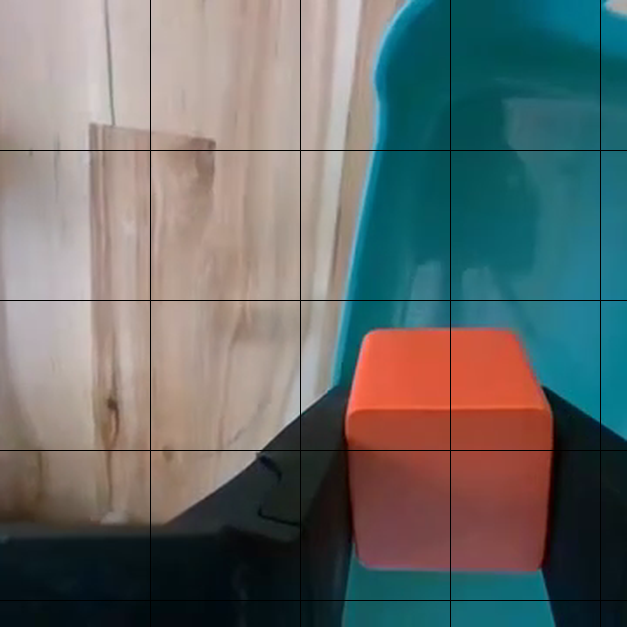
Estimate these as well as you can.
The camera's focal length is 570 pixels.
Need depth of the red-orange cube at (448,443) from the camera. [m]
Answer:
about 0.081 metres
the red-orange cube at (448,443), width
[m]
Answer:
about 0.030 metres
